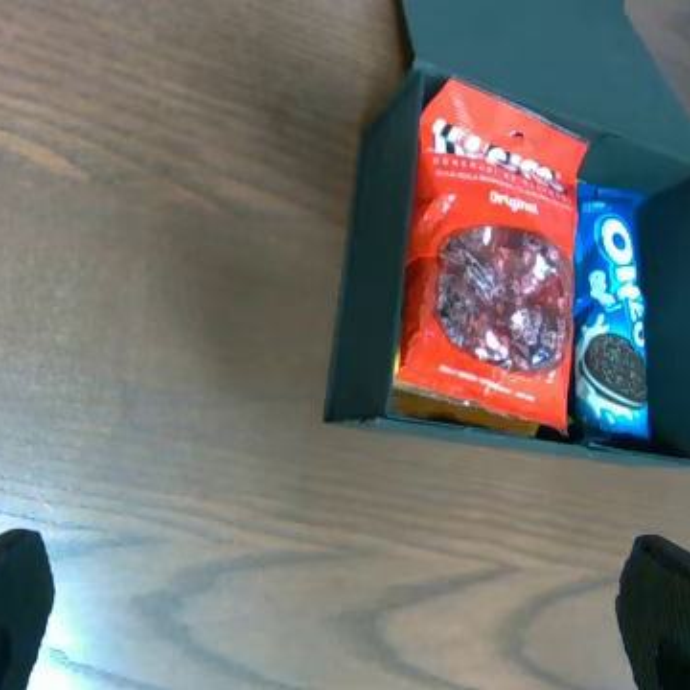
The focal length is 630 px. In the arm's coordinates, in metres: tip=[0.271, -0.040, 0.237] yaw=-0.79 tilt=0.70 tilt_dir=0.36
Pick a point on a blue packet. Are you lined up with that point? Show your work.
Blue packet: at (608, 309)
Spot straight below the gripper: (172, 485)
Gap right in the picture ≈ 0.248 m
Gap up in the picture ≈ 0.105 m
Picture right, in the arm's axes = (cos(yaw), sin(yaw)) = (cos(-0.79), sin(-0.79)) = (0.704, -0.710)
Picture up, in the arm's axes = (-sin(yaw), cos(yaw)) = (0.710, 0.704)
Move = gap right × picture right + gap up × picture up = 0.248 × (0.704, -0.710) + 0.105 × (0.710, 0.704) = (0.249, -0.102) m
New position = tip + move = (0.271, -0.040) + (0.249, -0.102) = (0.520, -0.142) m
Distance to move = √(0.249² + (-0.102)²) = 0.269 m
Lined up (within 0.02 m)? 0.269 ≥ 0.02, so no
